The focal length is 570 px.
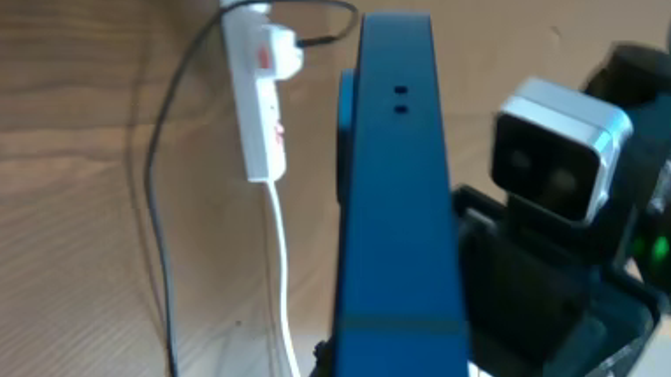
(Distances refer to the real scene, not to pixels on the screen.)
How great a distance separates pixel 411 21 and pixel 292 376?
24.13 inches

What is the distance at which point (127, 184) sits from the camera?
1.248 ft

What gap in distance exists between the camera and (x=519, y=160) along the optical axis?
206 mm

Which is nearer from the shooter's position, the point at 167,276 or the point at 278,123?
the point at 167,276

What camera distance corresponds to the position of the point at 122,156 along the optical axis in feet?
1.232

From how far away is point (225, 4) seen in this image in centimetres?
53.1

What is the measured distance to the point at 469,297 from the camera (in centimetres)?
24.4

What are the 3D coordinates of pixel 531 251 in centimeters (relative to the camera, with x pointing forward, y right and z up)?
(22.3, 7.8, -2.5)

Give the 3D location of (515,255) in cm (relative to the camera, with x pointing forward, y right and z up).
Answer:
(22.4, 7.2, -2.7)

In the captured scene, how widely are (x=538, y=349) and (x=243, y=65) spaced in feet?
1.312

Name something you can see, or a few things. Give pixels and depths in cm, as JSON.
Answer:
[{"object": "socket", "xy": [264, 102], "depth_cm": 56.0}]

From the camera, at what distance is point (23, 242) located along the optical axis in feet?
0.961

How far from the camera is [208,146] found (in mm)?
497

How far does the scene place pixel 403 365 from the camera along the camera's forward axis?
2.48 inches

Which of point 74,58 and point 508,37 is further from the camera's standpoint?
point 508,37

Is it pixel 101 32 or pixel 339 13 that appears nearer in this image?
pixel 101 32

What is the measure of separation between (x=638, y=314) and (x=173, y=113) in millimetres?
351

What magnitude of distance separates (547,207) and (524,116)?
0.041 meters
